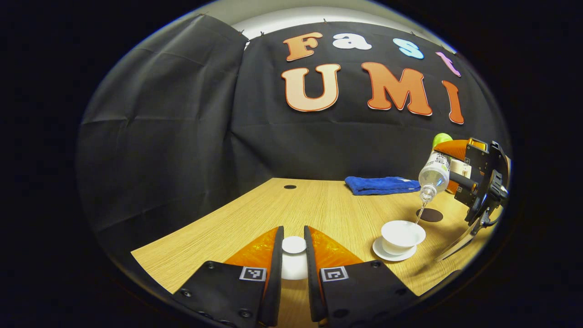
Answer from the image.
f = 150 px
less depth (the folded towel at (x=381, y=185) vs the spot at pixel (x=271, y=174)): The folded towel at (x=381, y=185)
less depth (the tabletop at (x=319, y=209) vs the lid at (x=294, y=246)): The lid
less depth (the spot at pixel (x=171, y=137) vs the spot at pixel (x=201, y=135)): The spot at pixel (x=171, y=137)
less depth (the spot at pixel (x=405, y=101) vs the spot at pixel (x=371, y=226)): The spot at pixel (x=371, y=226)
less depth (the spot at pixel (x=258, y=222) vs the spot at pixel (x=355, y=244)): The spot at pixel (x=355, y=244)
distance between the spot at pixel (x=371, y=226) and the folded towel at (x=381, y=185): 30.3 centimetres
spatial distance the tabletop at (x=319, y=209) to the lid at (x=294, y=246): 35.5 centimetres
Euclidean the spot at pixel (x=405, y=101)–the spot at pixel (x=271, y=174): 88.9 centimetres
